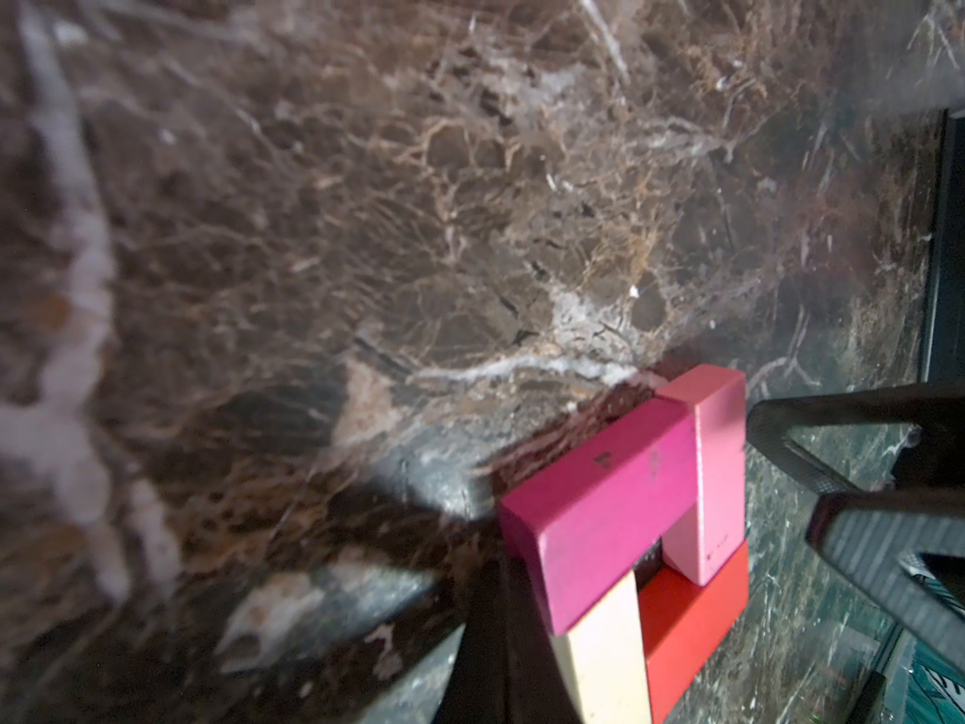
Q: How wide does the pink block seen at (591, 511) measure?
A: Maybe 0.032 m.
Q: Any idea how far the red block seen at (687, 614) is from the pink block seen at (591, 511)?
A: It comes to 0.067 m.
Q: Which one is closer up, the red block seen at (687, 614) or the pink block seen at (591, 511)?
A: The pink block, by the look of it.
